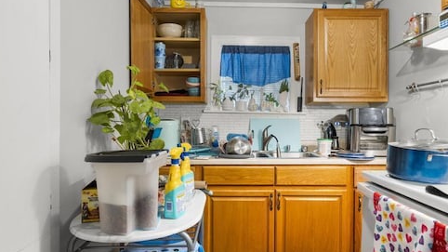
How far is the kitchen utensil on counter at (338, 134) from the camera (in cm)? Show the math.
Edges: (336, 115), (336, 149)
Real size ≈ 35.5 cm
Size in pixels = 149 − 115 = 34 px
Focal length ≈ 270 px
Depth = focal length × real size ÷ size in pixels = 270 × 35.5 ÷ 34 = 281.9 cm
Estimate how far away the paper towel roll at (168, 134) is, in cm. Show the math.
Edges: (168, 118), (168, 149)
Real size ≈ 25.9 cm
Size in pixels = 149 − 118 = 31 px
Depth = focal length × real size ÷ size in pixels = 270 × 25.9 ÷ 31 = 225.6 cm
